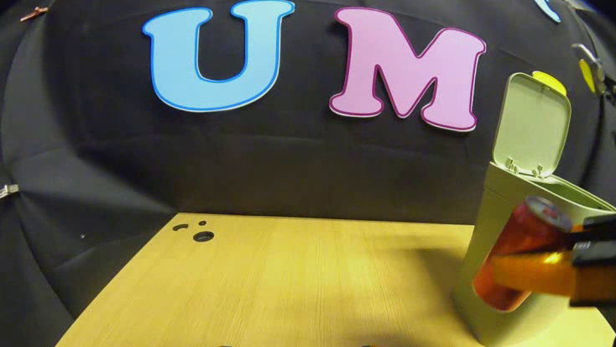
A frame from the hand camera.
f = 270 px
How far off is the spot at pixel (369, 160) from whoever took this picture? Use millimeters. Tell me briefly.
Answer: Depth: 626 mm.
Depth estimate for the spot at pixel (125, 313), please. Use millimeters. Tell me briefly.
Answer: It's roughly 323 mm from the lens.
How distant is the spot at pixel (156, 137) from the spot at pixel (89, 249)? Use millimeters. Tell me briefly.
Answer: The distance is about 429 mm.
